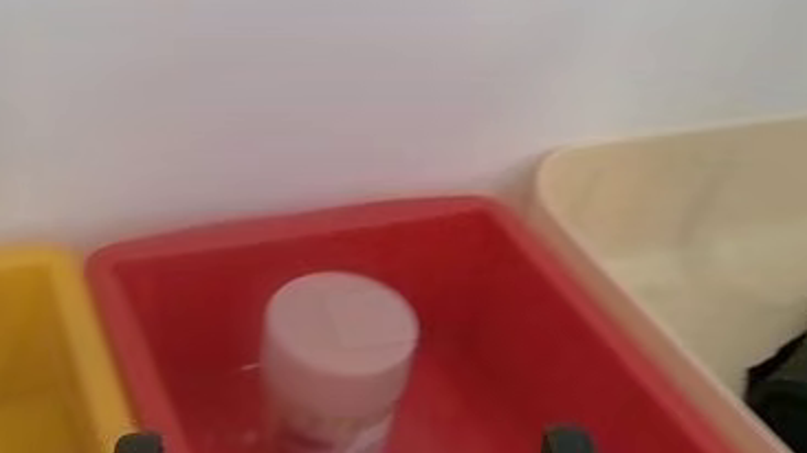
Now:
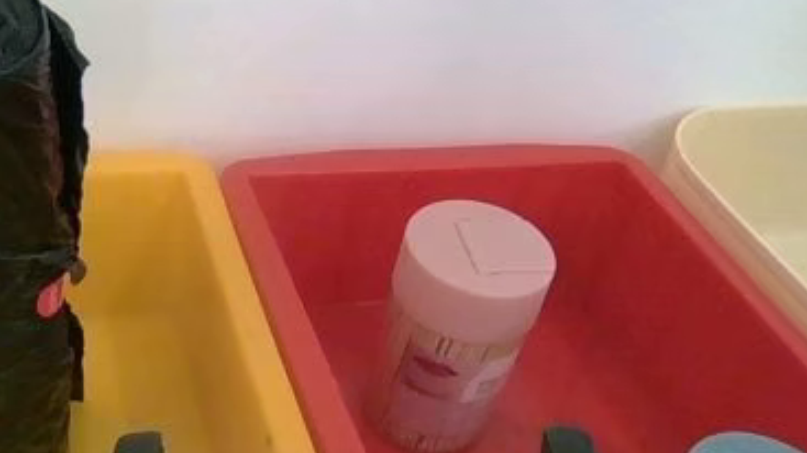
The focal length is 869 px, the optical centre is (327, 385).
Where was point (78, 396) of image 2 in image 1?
out of view
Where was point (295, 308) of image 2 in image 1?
[164, 398]
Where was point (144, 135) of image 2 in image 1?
[4, 227]
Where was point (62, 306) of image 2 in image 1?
out of view
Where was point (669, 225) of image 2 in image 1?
[534, 271]
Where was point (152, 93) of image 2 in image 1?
[4, 193]
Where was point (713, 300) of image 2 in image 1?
[579, 343]
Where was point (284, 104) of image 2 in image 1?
[142, 189]
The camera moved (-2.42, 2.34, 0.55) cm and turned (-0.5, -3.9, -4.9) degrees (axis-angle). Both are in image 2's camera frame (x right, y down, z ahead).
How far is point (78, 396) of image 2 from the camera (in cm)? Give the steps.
In image 1: out of view, so can't triangulate
Depth ≈ 31.7 cm
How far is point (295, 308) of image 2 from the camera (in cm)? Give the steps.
In image 1: (164, 398)
Lens distortion: small
Corrected for the turn = (164, 398) rotated by (0.5, 3.9, 4.9) degrees = (224, 379)
Disparity in x = 224 − 295 = -71 px
Pixels from centre = 224 − 327 = -103 px
Depth = (focal length × move right − pixels from centre × move ahead) ÷ disparity = (869 × (-2.42) − (-103) × 0.55) ÷ (-71) = (-2102.98 − (-56.65)) ÷ (-71) = -2046.33 ÷ (-71) = 28.8 cm
